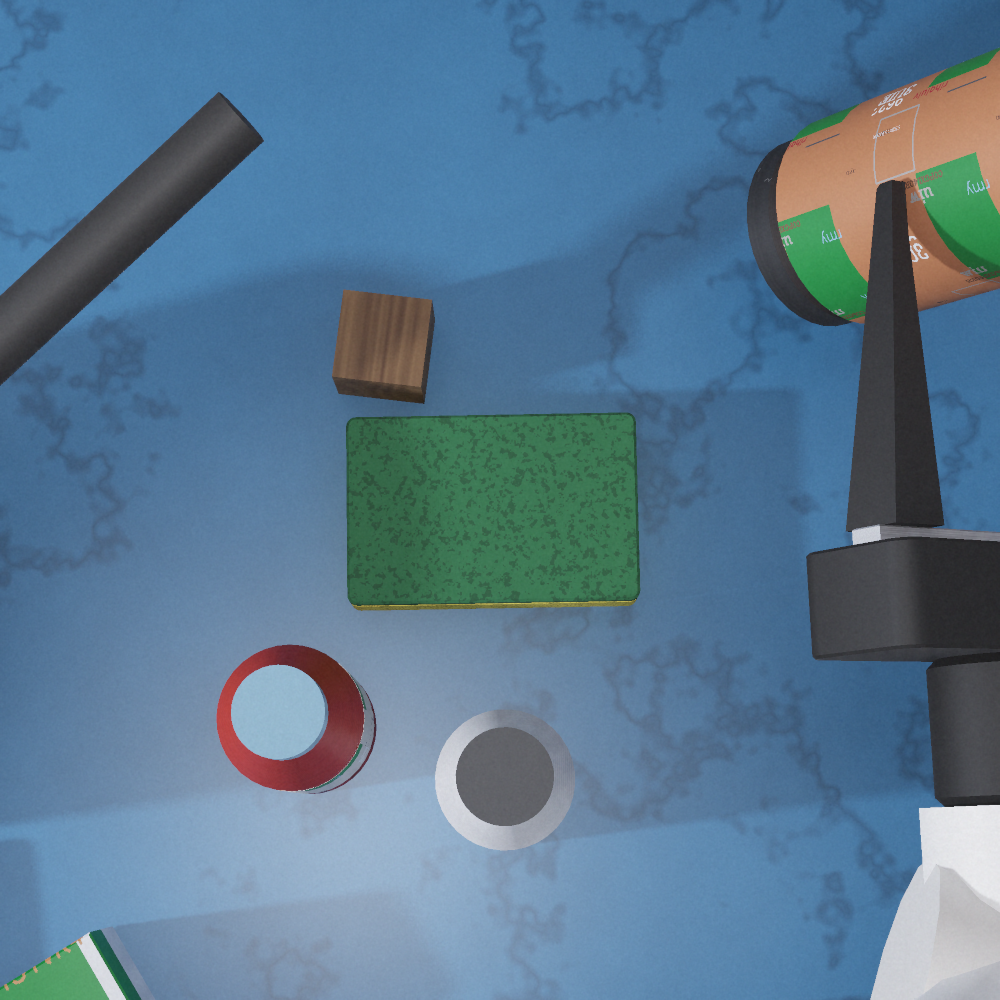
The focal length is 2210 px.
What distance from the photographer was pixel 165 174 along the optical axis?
0.728m

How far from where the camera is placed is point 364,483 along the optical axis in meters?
0.808

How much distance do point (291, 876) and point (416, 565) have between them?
0.124 m

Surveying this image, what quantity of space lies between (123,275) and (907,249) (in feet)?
1.019

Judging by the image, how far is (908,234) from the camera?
2.292 ft

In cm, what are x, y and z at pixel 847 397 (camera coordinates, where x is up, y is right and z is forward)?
(3.9, 13.2, 83.8)

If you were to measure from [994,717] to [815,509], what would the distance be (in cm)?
16.9

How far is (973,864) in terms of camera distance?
2.205 feet

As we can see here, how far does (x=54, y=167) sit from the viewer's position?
85.3cm

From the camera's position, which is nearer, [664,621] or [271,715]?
[271,715]

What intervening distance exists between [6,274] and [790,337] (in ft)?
0.985

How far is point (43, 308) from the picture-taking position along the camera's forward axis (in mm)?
734

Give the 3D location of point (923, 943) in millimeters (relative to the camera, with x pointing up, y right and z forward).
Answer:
(-134, 128, 670)

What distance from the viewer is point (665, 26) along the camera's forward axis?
0.860 m

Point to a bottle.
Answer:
[505, 779]

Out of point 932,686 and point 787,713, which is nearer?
point 932,686

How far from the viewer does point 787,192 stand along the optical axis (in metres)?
0.748

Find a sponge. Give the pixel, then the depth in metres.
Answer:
(492,511), 0.806 metres

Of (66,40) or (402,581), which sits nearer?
(402,581)
